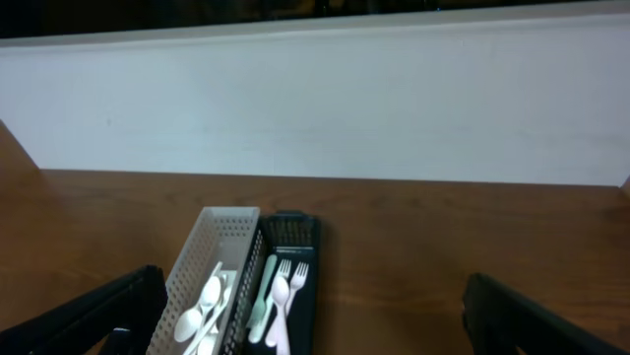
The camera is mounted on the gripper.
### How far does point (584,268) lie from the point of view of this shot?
The camera is 22.6 inches from point (584,268).

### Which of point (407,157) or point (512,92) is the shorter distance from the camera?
Point (512,92), by the look of it.

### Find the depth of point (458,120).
It's 26.7 inches away.

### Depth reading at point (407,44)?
About 23.6 inches from the camera.

